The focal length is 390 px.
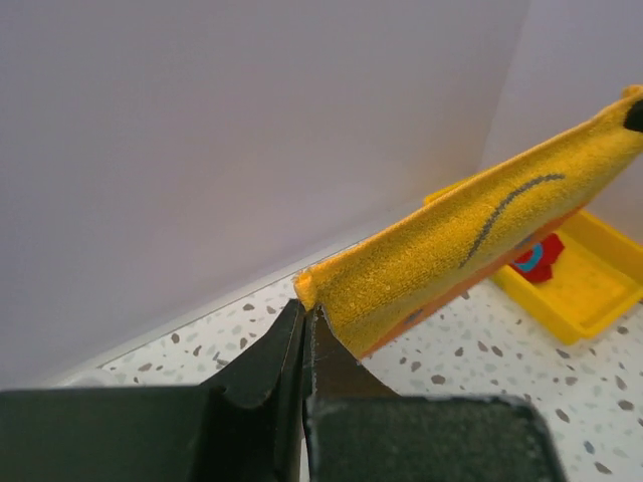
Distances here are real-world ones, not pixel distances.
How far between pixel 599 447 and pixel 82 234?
0.738 m

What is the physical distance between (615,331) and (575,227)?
0.726 ft

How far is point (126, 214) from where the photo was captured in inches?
20.09

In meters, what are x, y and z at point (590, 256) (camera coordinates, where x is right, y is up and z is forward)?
(0.512, -0.024, 0.756)

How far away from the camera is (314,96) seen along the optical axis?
0.556 m

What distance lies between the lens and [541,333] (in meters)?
0.643

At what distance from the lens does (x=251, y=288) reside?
0.713 m

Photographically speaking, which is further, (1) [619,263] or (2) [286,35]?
(1) [619,263]

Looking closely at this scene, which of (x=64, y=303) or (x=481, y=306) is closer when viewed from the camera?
(x=64, y=303)

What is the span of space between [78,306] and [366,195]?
51.5cm

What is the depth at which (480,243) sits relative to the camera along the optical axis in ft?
0.572

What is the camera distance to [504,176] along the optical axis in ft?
0.594

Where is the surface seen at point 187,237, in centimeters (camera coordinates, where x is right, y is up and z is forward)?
(-21.2, 1.0, 58.9)

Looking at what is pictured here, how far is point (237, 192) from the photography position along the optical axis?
58.8 cm

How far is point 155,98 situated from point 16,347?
0.410 metres

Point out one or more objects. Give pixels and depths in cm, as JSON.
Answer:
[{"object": "yellow tray", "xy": [593, 300], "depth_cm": 68.5}, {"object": "red towel", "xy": [532, 259], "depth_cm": 69.0}]

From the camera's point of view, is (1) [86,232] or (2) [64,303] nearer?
(1) [86,232]

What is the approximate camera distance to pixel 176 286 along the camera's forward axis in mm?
637
